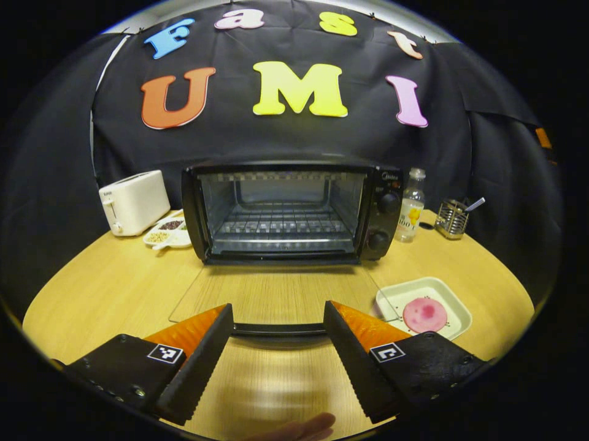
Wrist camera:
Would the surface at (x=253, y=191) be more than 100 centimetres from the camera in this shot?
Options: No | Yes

No

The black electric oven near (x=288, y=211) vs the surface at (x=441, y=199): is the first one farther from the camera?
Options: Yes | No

No

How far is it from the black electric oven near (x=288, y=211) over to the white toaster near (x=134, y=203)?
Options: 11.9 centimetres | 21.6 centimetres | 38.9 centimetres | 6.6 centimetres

38.9 centimetres

